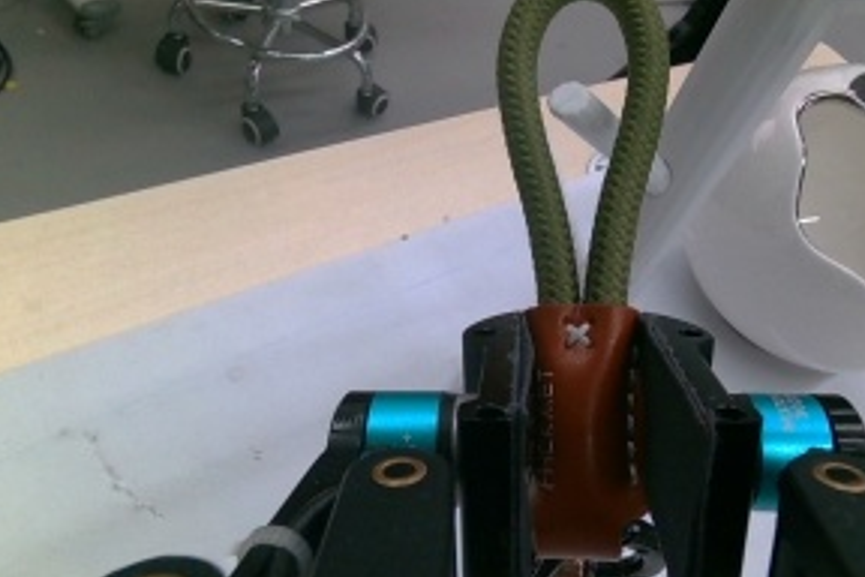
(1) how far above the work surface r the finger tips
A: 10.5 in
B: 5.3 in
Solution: B: 5.3 in
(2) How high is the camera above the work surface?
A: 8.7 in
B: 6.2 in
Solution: A: 8.7 in
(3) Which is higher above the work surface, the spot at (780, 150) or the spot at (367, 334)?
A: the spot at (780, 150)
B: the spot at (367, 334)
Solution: A: the spot at (780, 150)
